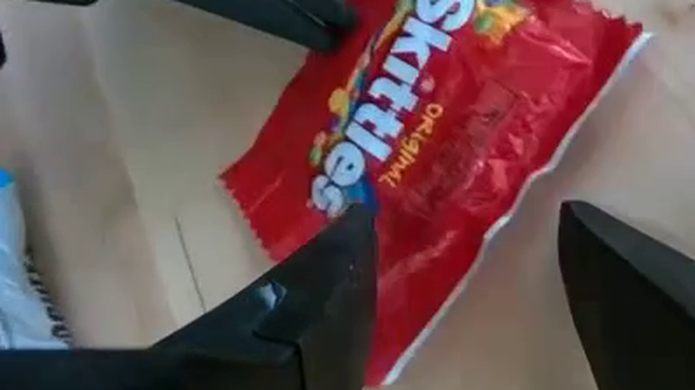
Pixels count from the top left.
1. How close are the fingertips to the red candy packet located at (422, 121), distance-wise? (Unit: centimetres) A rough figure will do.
3 centimeters
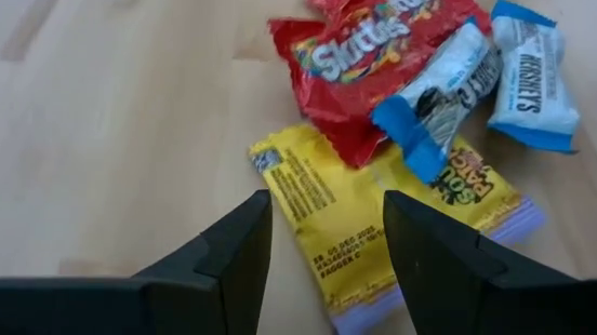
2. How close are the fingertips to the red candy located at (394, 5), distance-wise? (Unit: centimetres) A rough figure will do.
12 centimeters
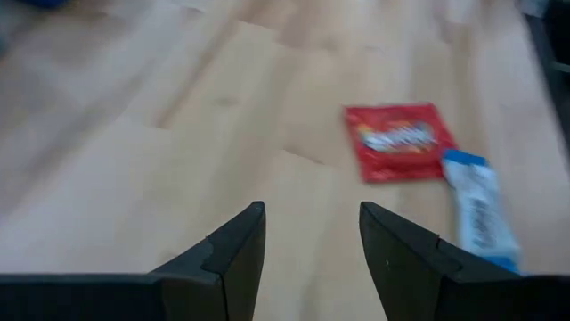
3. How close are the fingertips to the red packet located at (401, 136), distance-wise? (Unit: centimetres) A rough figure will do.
15 centimeters
